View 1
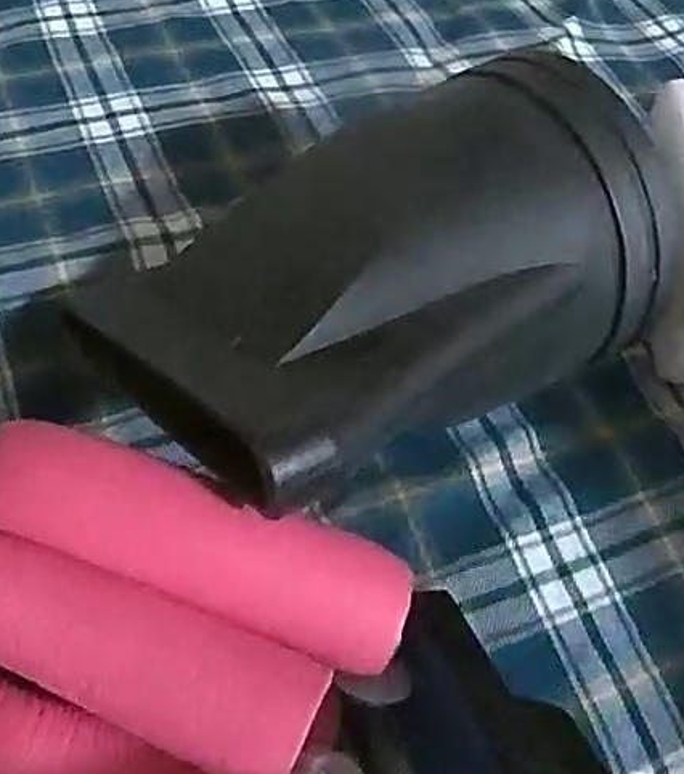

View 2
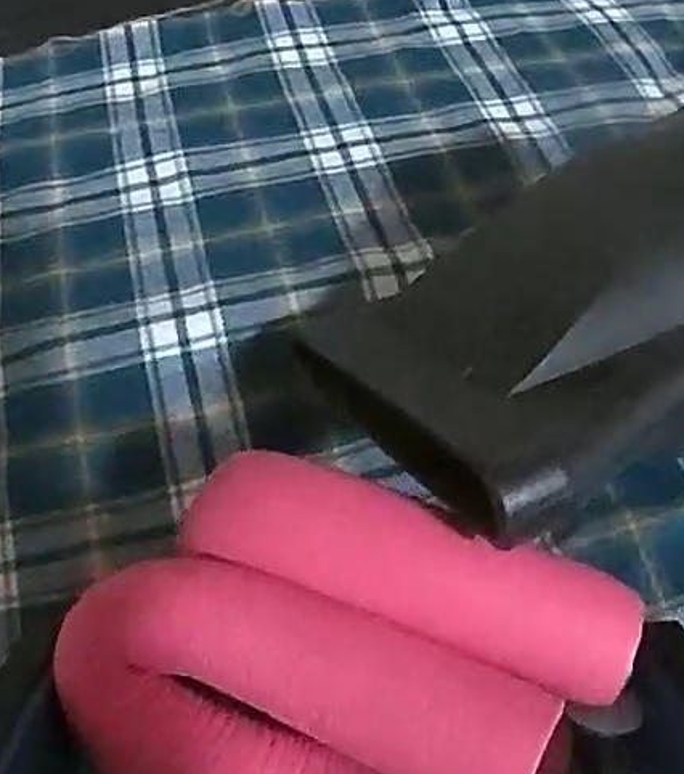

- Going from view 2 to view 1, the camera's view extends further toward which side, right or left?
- Right.
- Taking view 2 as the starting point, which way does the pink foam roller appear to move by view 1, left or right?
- Left.
